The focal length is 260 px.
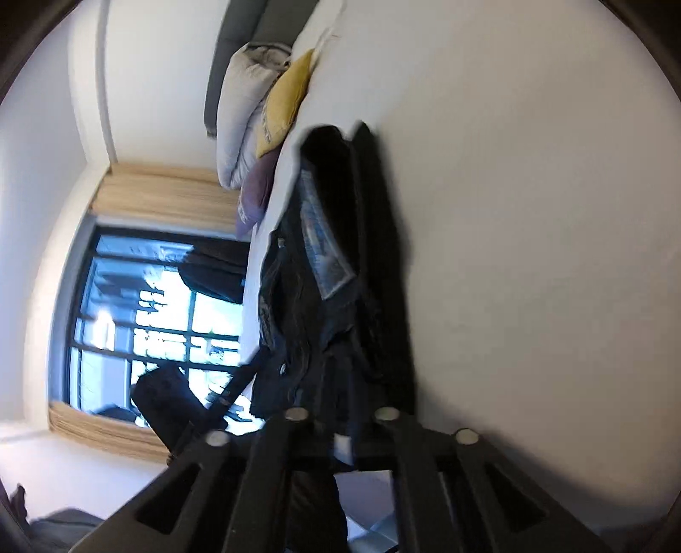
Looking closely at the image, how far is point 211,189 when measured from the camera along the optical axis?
261.2 centimetres

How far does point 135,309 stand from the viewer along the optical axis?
2.531 metres

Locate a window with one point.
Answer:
(149,306)

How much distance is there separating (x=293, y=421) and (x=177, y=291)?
3409 mm

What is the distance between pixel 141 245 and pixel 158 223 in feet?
1.429

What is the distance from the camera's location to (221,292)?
2173mm

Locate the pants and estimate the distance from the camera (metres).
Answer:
[336, 238], 0.146 metres

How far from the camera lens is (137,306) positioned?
100.45 inches

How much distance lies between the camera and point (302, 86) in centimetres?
80.6

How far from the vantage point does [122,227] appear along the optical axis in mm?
2233

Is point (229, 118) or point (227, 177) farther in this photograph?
point (227, 177)

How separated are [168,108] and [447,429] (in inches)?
124.68

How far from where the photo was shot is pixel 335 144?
0.548ft

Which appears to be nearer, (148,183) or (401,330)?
(401,330)

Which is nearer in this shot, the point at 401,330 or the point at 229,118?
the point at 401,330

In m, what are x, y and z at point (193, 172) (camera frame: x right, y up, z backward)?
(-1.780, 1.502, -2.562)

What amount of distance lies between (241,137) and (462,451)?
6.571 feet

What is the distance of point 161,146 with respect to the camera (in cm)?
216.8

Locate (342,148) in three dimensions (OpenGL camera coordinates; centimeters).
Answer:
(0.2, 10.5, -16.7)
